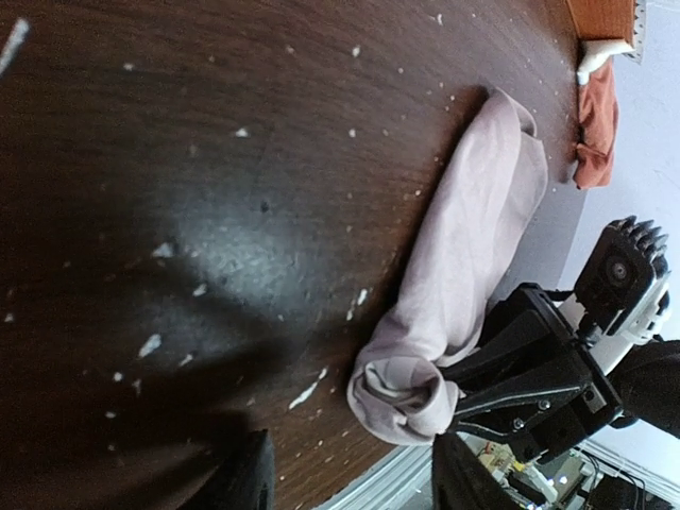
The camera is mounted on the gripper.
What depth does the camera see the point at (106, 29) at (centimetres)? 3.6
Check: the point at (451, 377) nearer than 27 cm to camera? yes
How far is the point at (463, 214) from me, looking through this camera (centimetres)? 12.7
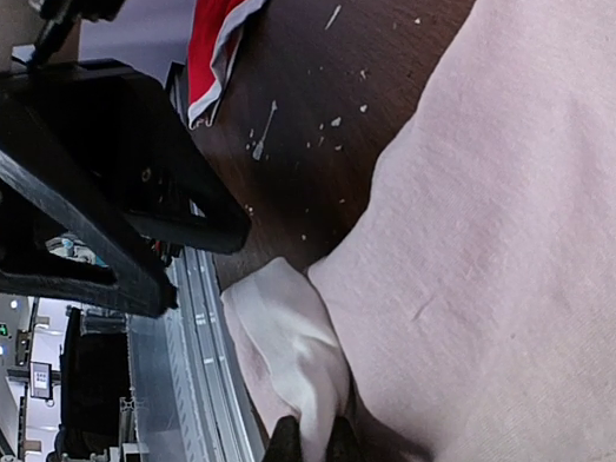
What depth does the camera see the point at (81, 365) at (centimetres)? 104.7
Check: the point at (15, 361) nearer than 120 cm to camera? no
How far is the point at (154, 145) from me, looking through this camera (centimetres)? 14.1
